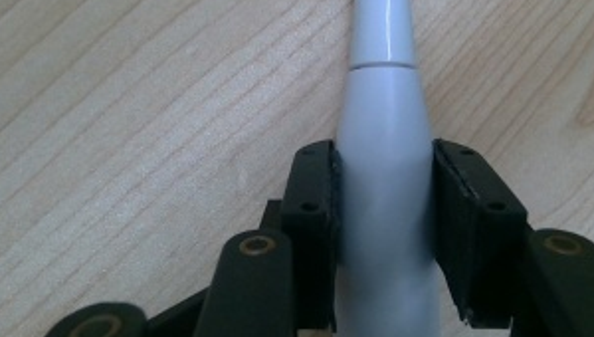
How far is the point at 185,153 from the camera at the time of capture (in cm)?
11.3

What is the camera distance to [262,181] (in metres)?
0.112

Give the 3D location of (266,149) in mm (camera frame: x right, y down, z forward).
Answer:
(-8, -5, 112)

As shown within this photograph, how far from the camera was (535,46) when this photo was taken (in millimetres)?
108

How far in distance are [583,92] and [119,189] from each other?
125mm

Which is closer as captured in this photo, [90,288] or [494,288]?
[494,288]

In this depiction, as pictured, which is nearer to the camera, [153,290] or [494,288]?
[494,288]

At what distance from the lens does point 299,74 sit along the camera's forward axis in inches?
4.35

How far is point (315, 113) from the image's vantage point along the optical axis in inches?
4.37

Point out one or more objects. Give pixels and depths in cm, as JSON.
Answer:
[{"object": "handle", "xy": [385, 161], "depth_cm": 8.3}]

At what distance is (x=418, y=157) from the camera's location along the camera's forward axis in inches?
3.33

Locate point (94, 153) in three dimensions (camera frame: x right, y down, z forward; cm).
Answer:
(-5.1, -0.4, 11.3)

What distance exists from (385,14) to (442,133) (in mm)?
39

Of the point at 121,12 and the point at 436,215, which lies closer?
the point at 436,215

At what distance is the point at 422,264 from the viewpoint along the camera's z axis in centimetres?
8.4

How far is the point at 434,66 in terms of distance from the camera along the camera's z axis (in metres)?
0.109

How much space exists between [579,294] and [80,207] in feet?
0.361
